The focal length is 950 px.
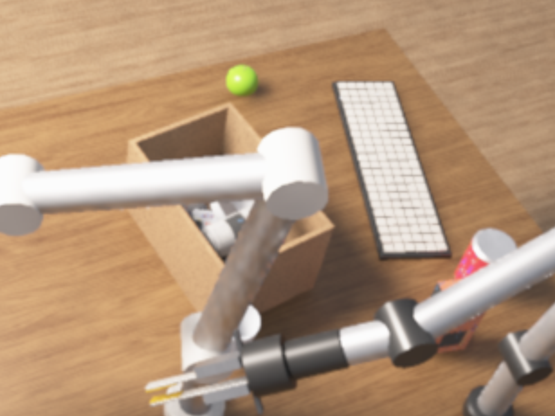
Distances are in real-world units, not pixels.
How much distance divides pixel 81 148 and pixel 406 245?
61.1cm

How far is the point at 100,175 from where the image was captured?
1.08 metres

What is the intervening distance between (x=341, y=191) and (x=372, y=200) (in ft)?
0.20

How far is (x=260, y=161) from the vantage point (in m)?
1.02

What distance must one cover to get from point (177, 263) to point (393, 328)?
55.2 centimetres

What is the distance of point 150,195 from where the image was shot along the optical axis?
105.9 cm

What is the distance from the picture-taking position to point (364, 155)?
1.82m

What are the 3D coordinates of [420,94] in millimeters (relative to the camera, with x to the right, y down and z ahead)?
(291, -233, 1976)

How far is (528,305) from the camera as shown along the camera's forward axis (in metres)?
1.69

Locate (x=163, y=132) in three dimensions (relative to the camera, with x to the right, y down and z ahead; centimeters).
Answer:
(-18.9, -12.5, 157.1)

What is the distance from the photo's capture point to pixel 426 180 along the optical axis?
1809mm

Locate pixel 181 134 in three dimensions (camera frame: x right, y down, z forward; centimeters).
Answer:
(-16.3, -12.5, 160.5)

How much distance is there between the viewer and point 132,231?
5.390 feet

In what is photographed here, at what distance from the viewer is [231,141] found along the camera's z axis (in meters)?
1.67

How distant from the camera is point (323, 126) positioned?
6.149ft
